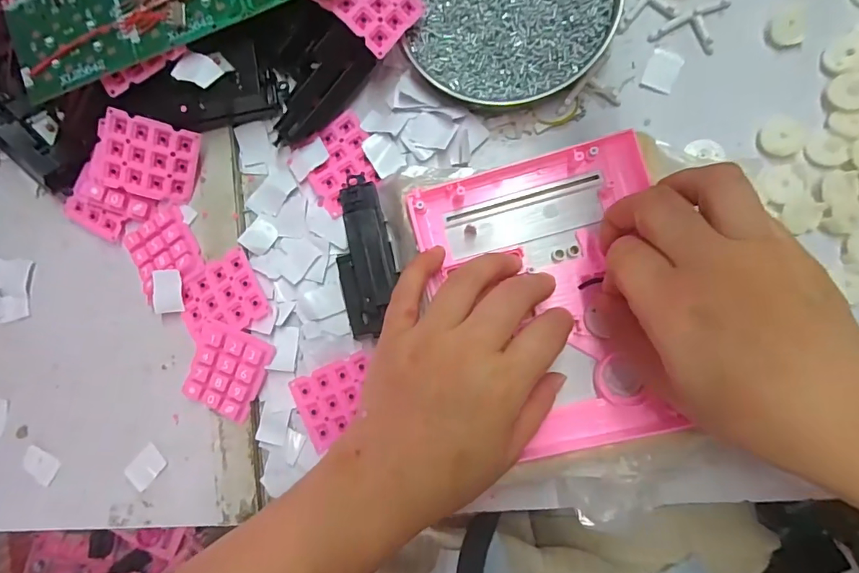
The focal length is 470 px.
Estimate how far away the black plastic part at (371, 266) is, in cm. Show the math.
Edge pixels: (349, 177), (380, 331)
Real size: about 10.1 cm
Size in pixels = sqrt((380 - 349)^2 + (331 - 177)^2) = 157 px
Distance from the camera = focal length * real size / size in pixels = 470 * 10.1 / 157 = 30.2 cm
